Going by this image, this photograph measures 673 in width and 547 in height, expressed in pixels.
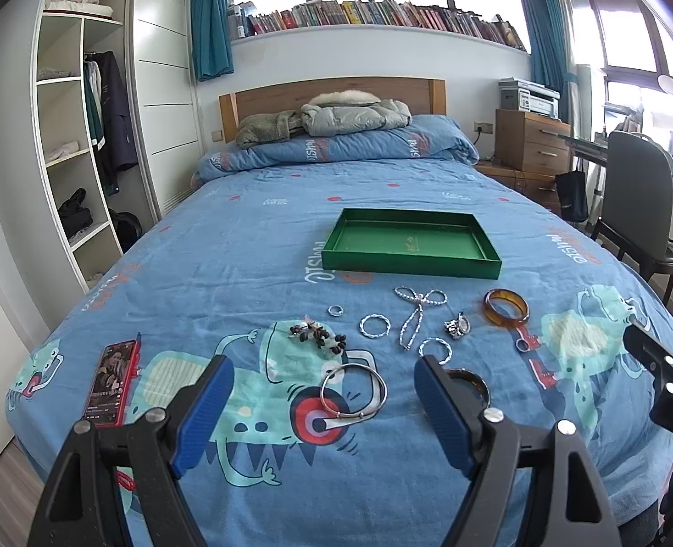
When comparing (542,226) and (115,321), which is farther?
(542,226)

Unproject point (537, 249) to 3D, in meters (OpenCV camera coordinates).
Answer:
(0.442, -0.055, 0.501)

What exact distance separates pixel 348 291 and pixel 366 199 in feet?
1.467

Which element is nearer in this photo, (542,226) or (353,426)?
(353,426)

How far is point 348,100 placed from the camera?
1.386m

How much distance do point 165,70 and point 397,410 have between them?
2054 mm

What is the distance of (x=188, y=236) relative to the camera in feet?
2.281

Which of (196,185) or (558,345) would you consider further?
(196,185)

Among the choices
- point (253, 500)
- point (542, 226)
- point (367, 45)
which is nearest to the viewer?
point (253, 500)

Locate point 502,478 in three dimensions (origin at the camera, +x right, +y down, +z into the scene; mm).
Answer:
(41, 49, 46)

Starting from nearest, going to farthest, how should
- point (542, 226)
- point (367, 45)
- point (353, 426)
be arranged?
1. point (353, 426)
2. point (542, 226)
3. point (367, 45)

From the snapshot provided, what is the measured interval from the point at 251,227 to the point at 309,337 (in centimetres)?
43.2

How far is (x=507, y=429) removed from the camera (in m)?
0.062

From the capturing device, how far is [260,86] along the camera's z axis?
1.612m

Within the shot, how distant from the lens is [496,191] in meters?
0.893

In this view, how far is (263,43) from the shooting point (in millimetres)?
1443

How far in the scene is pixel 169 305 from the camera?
42.6cm

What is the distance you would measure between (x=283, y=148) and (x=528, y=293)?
52.44 inches

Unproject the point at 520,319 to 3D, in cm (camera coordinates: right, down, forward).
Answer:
(25.9, 6.2, 33.0)

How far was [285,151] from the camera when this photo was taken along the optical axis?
1362mm

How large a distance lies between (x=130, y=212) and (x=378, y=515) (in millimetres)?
1794

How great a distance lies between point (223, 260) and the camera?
21.16 inches

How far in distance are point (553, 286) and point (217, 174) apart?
1517 mm
